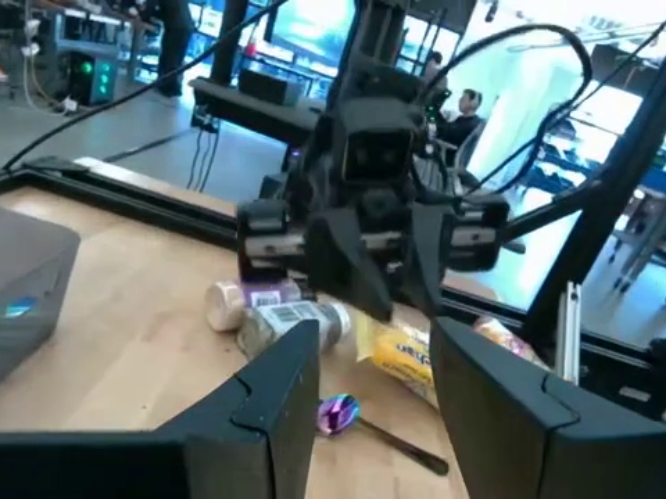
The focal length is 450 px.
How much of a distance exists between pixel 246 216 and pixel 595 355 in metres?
0.58

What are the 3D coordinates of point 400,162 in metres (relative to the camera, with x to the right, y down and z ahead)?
(0.044, -0.057, 0.299)

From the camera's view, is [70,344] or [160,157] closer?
[70,344]

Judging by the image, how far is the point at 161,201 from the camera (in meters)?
0.63

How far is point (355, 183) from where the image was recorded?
0.30m

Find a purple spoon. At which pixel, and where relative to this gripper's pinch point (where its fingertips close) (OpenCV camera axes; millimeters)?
(340, 410), offset (-3, 109, 247)

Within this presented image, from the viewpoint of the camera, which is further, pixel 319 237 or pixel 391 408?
pixel 391 408

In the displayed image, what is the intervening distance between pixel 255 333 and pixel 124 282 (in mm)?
160

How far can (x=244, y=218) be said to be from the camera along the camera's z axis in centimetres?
28.2

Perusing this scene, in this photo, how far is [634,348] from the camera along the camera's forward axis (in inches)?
27.06

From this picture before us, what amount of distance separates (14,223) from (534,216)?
1.822 feet

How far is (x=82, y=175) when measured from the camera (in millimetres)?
625

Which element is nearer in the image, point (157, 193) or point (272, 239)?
point (272, 239)

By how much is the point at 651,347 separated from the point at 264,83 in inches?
34.37

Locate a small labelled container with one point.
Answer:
(287,322)

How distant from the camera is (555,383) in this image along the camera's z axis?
70 millimetres

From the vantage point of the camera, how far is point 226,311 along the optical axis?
41.7 cm

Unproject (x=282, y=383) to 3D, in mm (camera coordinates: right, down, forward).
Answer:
(-8, 21, 71)

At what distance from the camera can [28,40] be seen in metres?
3.71
